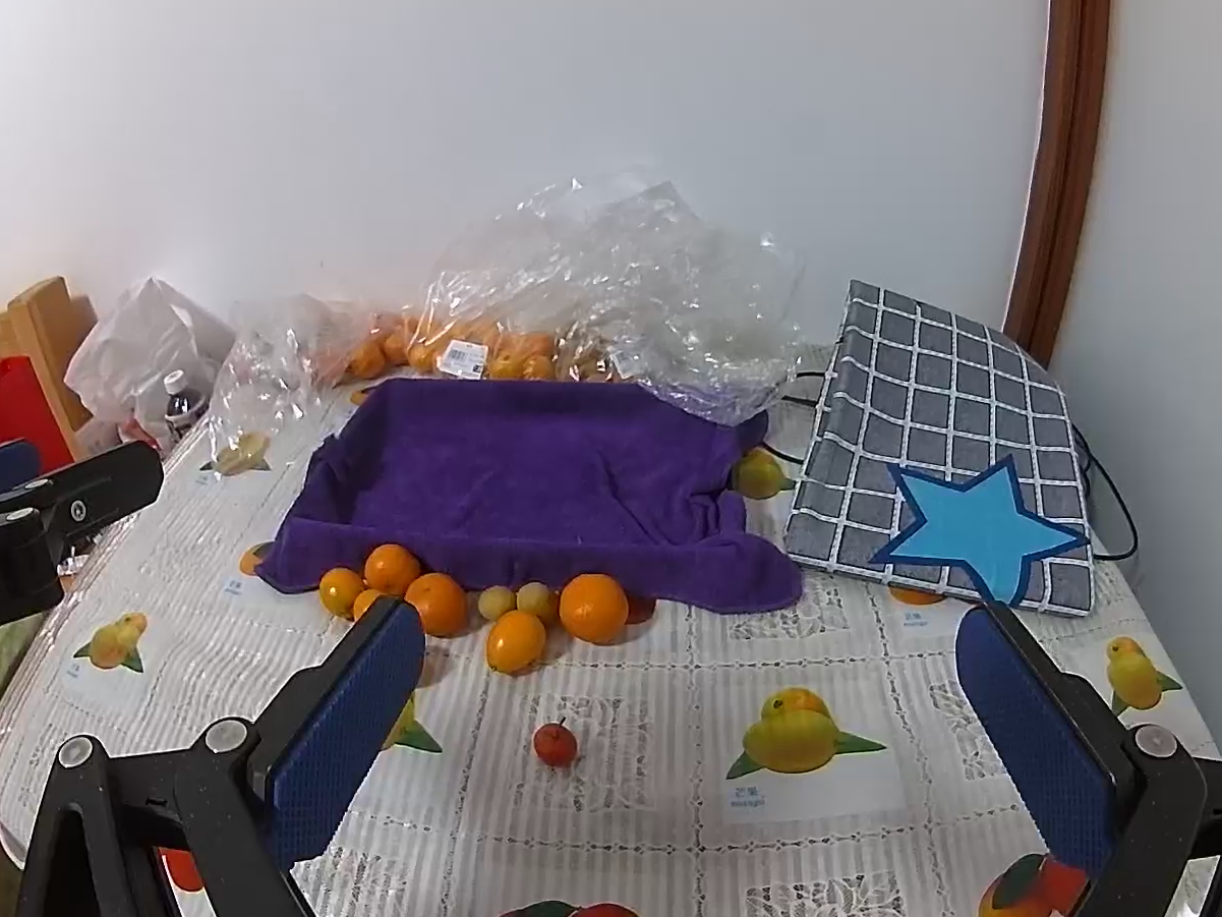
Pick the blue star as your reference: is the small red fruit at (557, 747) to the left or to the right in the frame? Left.
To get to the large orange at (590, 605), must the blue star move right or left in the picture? Left.
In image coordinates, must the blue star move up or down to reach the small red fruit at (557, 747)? Down.
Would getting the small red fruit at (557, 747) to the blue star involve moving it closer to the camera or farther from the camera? Farther.
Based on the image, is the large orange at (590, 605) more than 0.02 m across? Yep.
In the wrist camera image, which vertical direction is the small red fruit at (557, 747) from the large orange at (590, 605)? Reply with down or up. Down.
